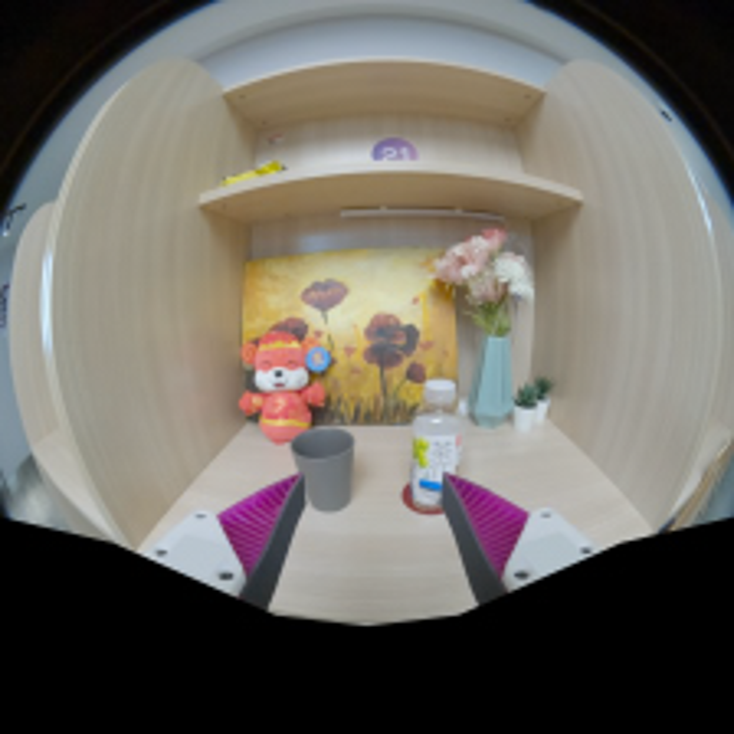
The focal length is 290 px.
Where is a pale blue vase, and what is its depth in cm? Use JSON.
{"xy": [489, 398], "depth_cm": 56.7}
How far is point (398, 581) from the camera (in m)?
0.248
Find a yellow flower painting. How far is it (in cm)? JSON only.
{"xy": [385, 319], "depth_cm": 62.4}
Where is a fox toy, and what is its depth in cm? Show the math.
Location: (280, 362)
Opposite edges: (274, 440), (289, 337)
Size in the image = sqrt((289 - 274)**2 + (440 - 337)**2) = 104 px
Real size ~ 21.4 cm
Distance = focal length * real size / size in the image = 290 * 21.4 / 104 = 59.7 cm
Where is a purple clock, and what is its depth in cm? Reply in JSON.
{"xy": [391, 149], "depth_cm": 58.1}
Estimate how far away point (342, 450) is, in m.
0.406
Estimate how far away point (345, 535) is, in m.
0.325
